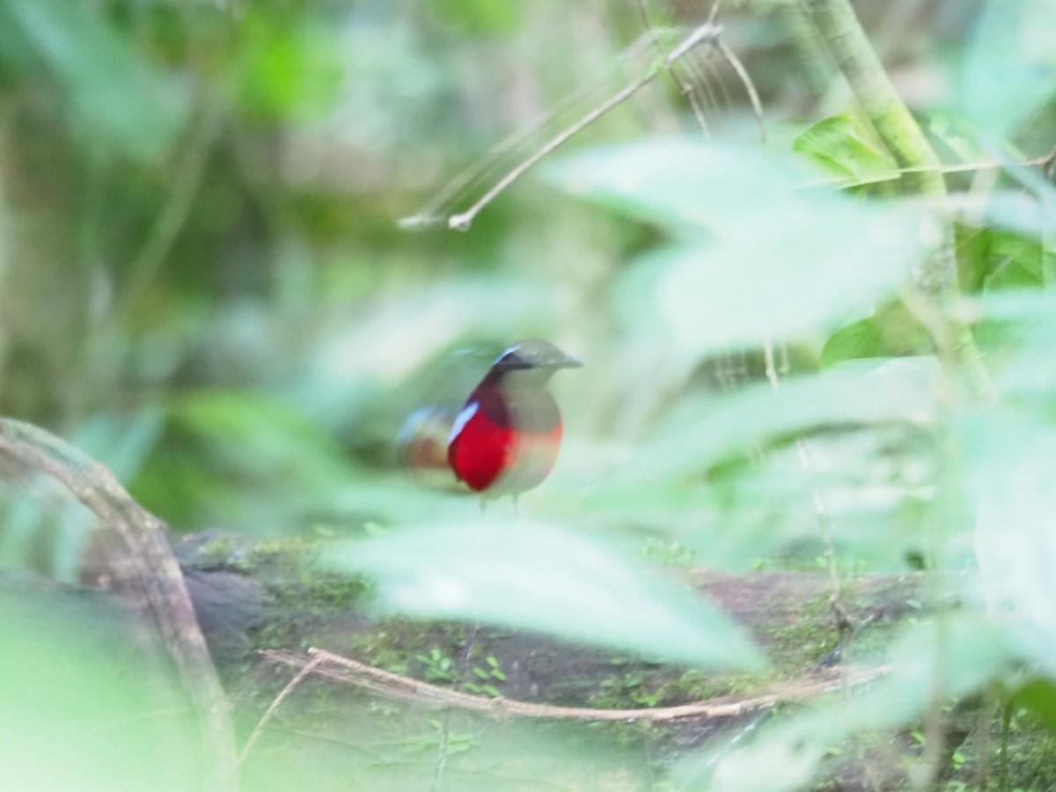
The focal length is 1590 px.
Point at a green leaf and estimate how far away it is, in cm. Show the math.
Pixel: (545, 588)
Edge pixels: (329, 553), (757, 651)
Size in the image = √((757 − 329)² + (651 − 553)²) = 439 px
Real size ≈ 20.6 cm
Depth = focal length × real size / size in the image = 1590 × 20.6 / 439 = 74.6 cm
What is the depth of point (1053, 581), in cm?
72.9
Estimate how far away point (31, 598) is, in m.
1.157
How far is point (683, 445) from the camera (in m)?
0.744
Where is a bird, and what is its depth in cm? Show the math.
Pixel: (497, 424)
Edge pixels: (411, 466), (571, 357)
Size in the image = √((571 − 411)² + (466 − 357)²) = 194 px
Real size ≈ 15.1 cm
Depth = focal length × real size / size in the image = 1590 × 15.1 / 194 = 123.8 cm
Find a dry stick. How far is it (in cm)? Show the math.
Pixel: (558, 712)
Edge pixels: (262, 653), (883, 674)
Size in the image = √((883 − 262)² + (674 − 653)²) = 621 px
Real size ≈ 39.2 cm
Depth = focal length × real size / size in the image = 1590 × 39.2 / 621 = 100.4 cm
